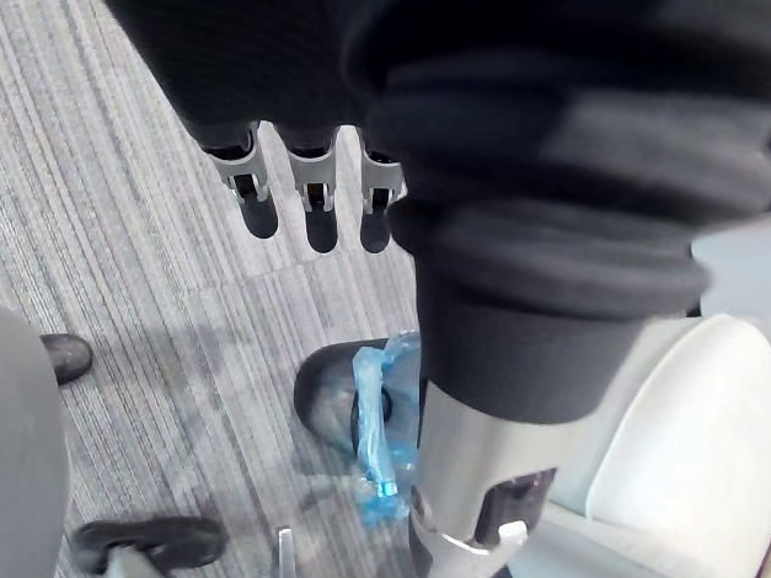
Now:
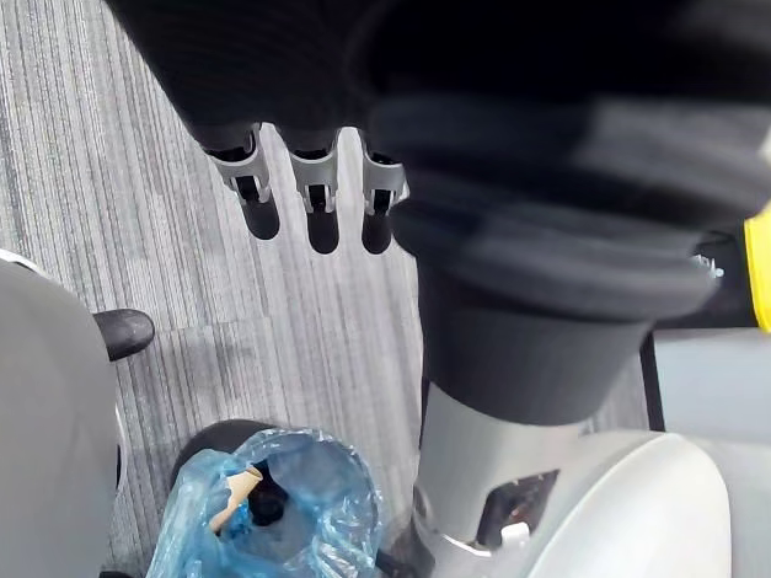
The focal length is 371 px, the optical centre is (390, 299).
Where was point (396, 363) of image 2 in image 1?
hidden
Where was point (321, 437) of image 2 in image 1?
hidden
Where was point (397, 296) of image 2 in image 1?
hidden
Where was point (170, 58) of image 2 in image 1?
on the gripper
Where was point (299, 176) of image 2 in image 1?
on the gripper
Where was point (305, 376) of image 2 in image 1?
[395, 301]
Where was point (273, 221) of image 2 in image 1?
on the gripper
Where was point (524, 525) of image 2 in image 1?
on the gripper
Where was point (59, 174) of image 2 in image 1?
[158, 136]
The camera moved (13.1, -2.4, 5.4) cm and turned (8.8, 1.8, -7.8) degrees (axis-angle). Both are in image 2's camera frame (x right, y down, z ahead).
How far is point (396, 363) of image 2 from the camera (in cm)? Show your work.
In image 1: hidden, so can't triangulate
Estimated depth ≈ 78.1 cm
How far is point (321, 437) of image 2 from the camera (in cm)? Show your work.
In image 1: hidden, so can't triangulate
Estimated depth ≈ 45.7 cm
